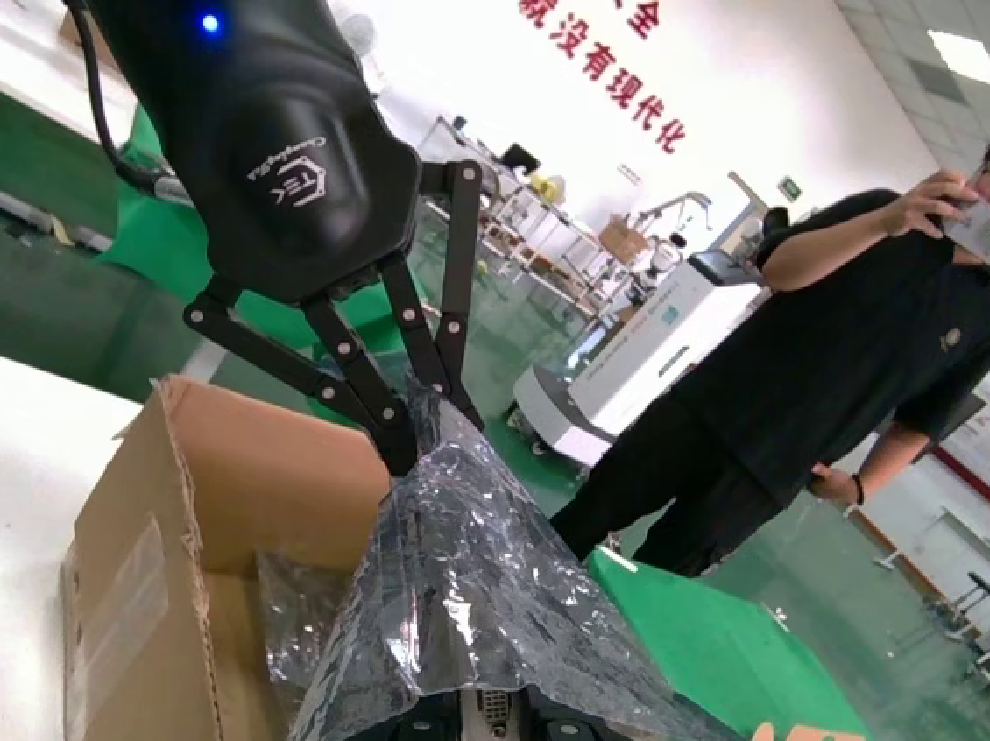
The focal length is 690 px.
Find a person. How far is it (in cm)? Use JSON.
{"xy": [798, 349], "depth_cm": 149.3}
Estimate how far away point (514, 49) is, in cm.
574.3
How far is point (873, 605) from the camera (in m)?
5.372
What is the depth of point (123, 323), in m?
2.001
